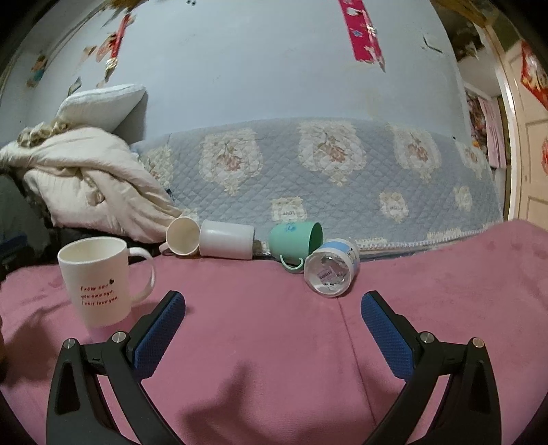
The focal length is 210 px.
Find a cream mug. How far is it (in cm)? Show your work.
Location: (183, 236)
Edge pixels: (177, 255), (183, 216)
Size in pixels = sqrt((183 - 177)**2 + (255 - 216)**2) = 39 px
Actual size ~ 8.2 cm
Distance = focal length * actual size / size in pixels = 210 * 8.2 / 39 = 44.2 cm
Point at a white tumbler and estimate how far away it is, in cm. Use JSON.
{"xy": [227, 243], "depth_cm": 41.5}
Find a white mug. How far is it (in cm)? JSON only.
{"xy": [99, 280], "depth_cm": 12.9}
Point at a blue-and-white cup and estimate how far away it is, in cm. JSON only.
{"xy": [331, 266], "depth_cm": 31.5}
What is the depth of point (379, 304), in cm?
9.2
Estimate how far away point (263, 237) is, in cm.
50.6
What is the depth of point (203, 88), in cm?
61.1
